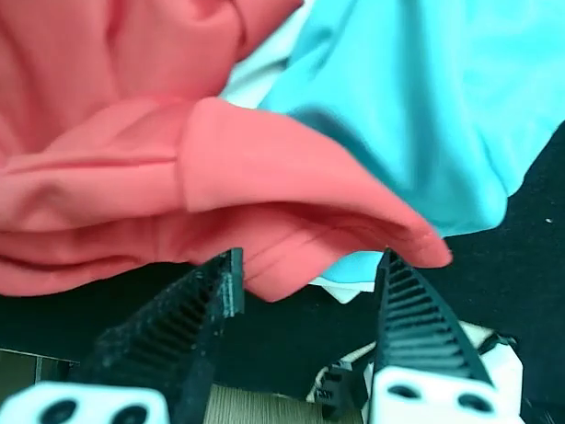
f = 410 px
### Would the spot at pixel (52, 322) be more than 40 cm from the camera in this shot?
No.

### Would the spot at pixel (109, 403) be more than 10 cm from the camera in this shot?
No.

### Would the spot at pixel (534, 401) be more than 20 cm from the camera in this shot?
Yes.

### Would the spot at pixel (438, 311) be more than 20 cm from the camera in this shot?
No.

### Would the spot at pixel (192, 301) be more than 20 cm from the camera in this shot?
No.

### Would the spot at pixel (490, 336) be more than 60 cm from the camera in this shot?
No.

